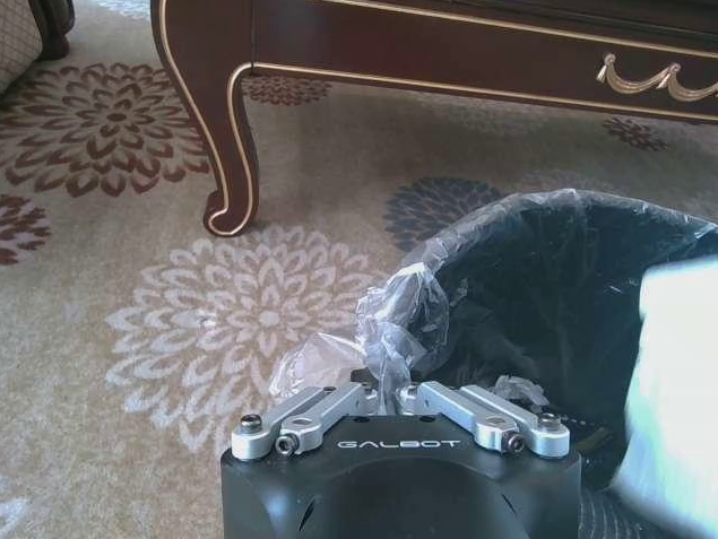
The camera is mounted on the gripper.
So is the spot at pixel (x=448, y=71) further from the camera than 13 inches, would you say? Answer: Yes.
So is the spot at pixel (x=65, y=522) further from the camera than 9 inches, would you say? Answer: Yes.
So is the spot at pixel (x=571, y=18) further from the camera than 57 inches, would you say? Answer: No.
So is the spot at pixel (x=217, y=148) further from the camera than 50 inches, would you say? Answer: No.
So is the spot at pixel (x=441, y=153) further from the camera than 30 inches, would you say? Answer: Yes.
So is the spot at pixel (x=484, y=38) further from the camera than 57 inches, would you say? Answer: No.
